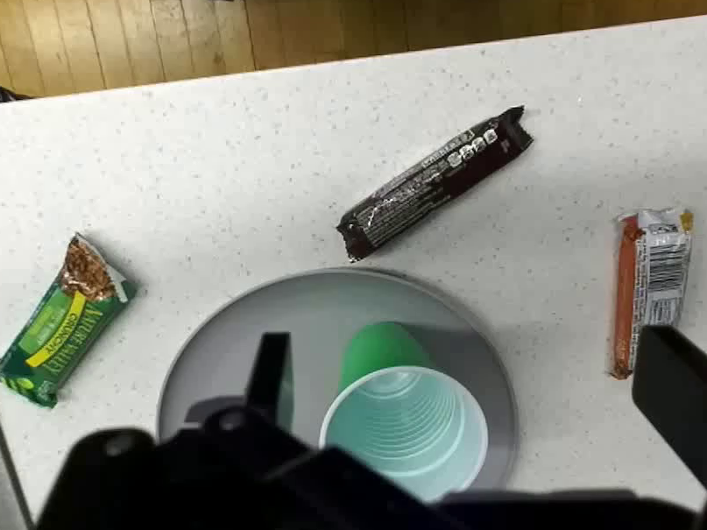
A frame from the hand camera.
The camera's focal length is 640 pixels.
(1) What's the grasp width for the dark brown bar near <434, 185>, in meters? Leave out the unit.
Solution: 0.031
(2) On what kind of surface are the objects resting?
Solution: The objects are resting on a white, speckled countertop or tabletop.
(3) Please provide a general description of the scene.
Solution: Three wrapped snack bars, one green, one dark brown and one orange and silver, are spread over a pale speckled surface. A green cup with a pale interior lies on a round grey plate, and black gripper parts appear in the foreground. A wooden floor is visible beyond the edge of the surface.
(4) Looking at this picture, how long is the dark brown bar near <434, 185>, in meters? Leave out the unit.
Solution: 0.133
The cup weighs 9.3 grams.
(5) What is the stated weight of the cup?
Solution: The stated weight of the cup is 9.3 grams.
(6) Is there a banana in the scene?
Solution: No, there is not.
